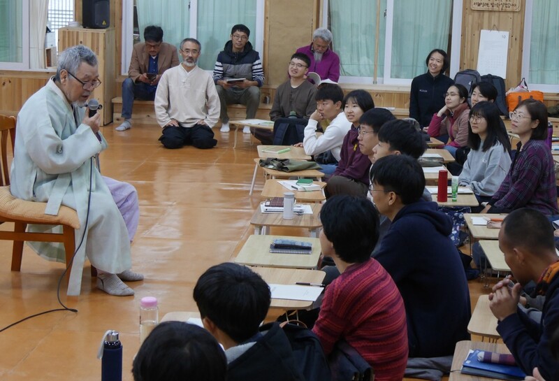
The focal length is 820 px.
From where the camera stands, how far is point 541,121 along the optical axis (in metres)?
5.32

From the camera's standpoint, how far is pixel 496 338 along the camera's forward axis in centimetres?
300

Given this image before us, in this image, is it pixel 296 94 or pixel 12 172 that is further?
pixel 296 94

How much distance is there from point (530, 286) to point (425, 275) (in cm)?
76

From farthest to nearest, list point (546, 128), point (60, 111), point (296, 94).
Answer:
point (296, 94), point (546, 128), point (60, 111)

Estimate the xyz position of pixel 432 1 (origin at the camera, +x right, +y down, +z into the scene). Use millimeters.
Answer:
(2038, -2519, 11000)

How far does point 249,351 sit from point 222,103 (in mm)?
8711

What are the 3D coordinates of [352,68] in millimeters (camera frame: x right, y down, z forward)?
(996, -1659, 11242)

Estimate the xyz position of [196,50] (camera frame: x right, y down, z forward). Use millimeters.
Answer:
(-963, -1626, 9586)

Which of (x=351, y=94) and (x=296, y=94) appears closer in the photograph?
(x=351, y=94)

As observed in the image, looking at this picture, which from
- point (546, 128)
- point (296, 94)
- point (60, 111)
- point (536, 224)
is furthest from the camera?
point (296, 94)

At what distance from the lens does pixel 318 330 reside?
106 inches

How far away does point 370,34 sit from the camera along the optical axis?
36.6ft

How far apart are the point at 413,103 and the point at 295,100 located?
5.47 ft

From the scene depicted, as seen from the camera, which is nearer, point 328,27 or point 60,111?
point 60,111

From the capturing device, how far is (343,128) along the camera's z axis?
6324 mm

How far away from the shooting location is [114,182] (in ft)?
15.8

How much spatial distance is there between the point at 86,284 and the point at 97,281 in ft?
0.26

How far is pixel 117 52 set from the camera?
11.4 m

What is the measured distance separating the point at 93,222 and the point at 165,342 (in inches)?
115

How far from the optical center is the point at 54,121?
4.39 m

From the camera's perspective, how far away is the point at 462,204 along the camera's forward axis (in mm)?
5133

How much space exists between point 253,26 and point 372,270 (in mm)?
9031
